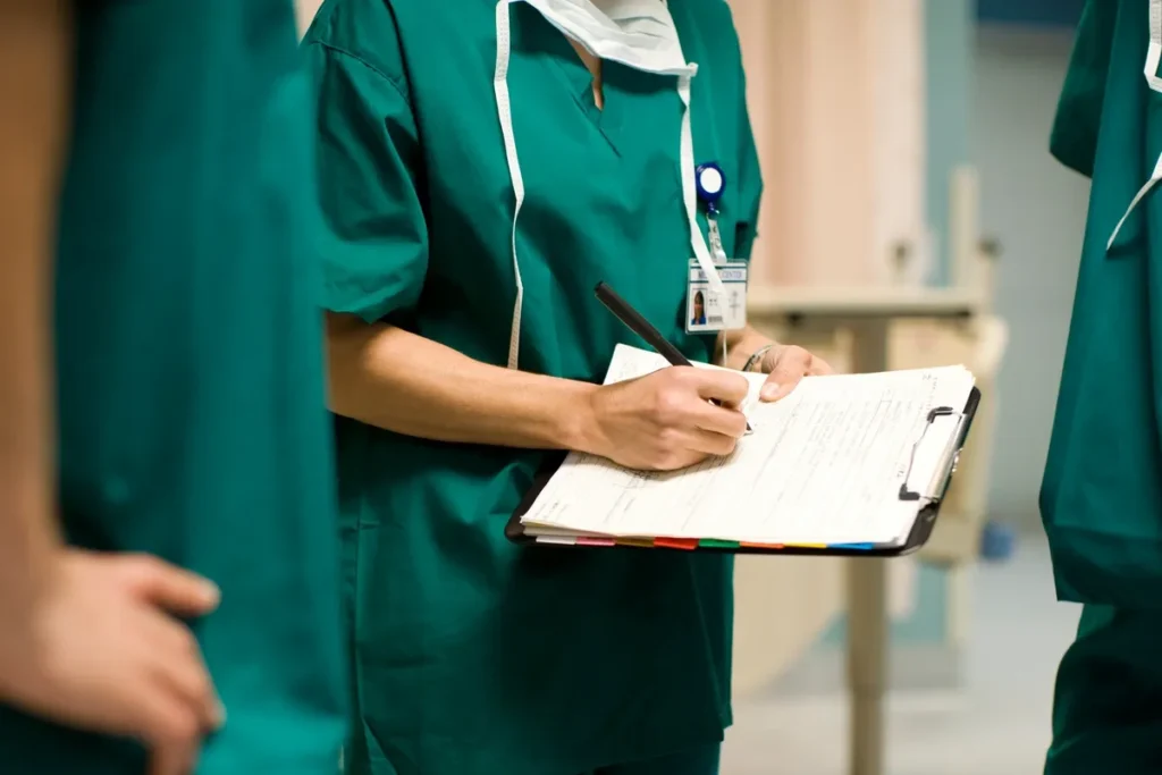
Could you estimate how far the clipboard at (x=741, y=547) is from the camera?
(A) 3.6 ft
(B) 11.0 ft
(C) 6.3 ft
(D) 2.1 ft
(A) 3.6 ft
Distance of the metal clip on clipboard at (x=942, y=462) from the lens?
(A) 3.7 ft
(B) 10.6 ft
(C) 6.3 ft
(D) 17.9 ft
(A) 3.7 ft
Where along the depth axis is the badge reel at (x=729, y=270), counting from the camera?
(A) 4.4 ft
(B) 6.2 ft
(C) 12.2 ft
(D) 8.7 ft
(A) 4.4 ft
Any idea how far the stack of paper at (x=776, y=469) is from the clipboard at (x=741, y=547)?
(A) 0.7 ft
(B) 0.2 ft
(C) 0.3 ft
(C) 0.3 ft
Relative to the camera, is the spot at (x=108, y=13) farther off than the short sleeve of scrub top at (x=368, y=188)?
(A) Yes
(B) No
(B) No
